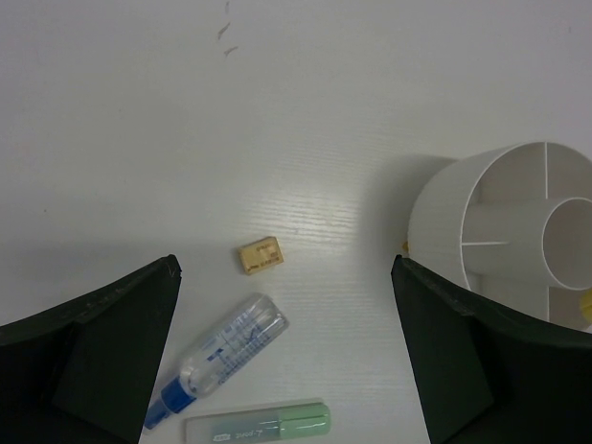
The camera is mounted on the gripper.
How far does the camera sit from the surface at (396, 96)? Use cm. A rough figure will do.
Roughly 34 centimetres.
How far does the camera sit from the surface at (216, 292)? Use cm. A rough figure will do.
Roughly 30 centimetres.
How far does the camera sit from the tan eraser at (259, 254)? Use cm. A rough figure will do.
Roughly 30 centimetres.
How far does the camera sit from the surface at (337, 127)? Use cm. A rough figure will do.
Roughly 33 centimetres.
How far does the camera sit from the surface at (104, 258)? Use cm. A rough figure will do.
Roughly 29 centimetres.
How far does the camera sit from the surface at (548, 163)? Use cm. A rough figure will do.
Roughly 29 centimetres.
